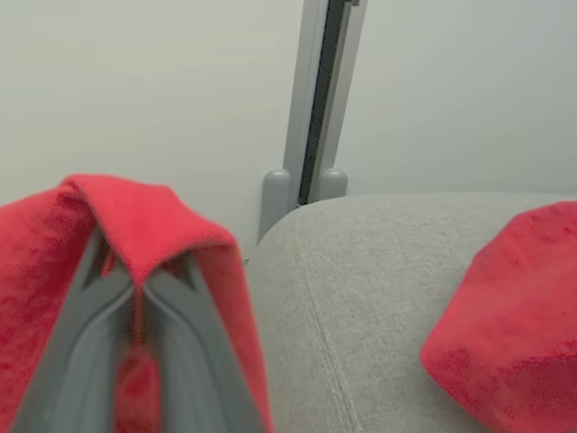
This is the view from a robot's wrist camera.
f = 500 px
I'm wondering how far pixel (322,307) is from pixel (131,222). (Unit: centimetres) Return JSON. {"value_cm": 29.1}
Which is farther out, pixel (373,217) or pixel (52,16)? Return JSON. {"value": "pixel (52,16)"}
What's the z-distance of pixel (131,222) from the camera? (Unit: centimetres) Return JSON. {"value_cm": 7.8}
